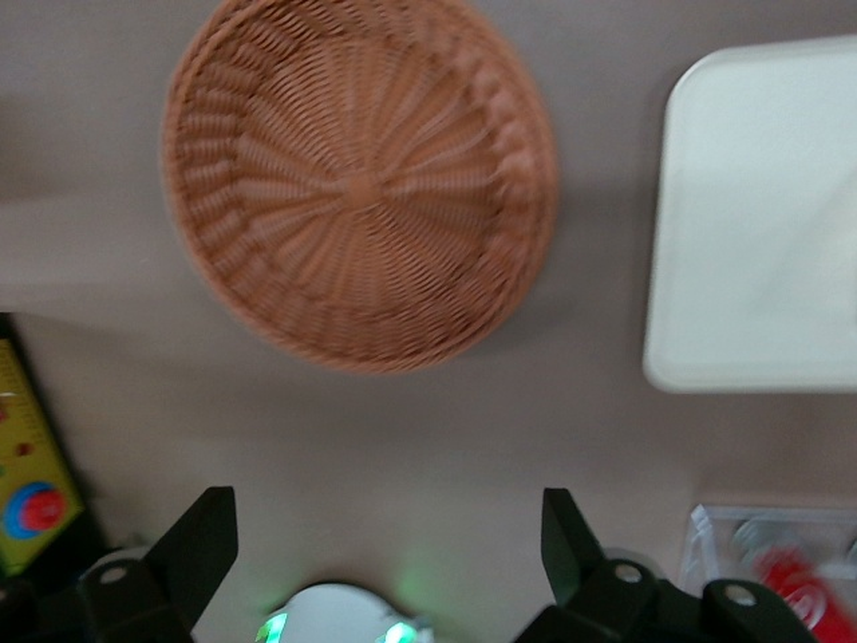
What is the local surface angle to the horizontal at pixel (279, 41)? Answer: around 59 deg
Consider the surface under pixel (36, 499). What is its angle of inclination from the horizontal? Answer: around 87 deg
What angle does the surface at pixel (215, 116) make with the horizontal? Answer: around 58 deg
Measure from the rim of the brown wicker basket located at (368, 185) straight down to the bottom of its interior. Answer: around 0.046 metres
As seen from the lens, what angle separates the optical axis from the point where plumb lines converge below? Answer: around 26 deg
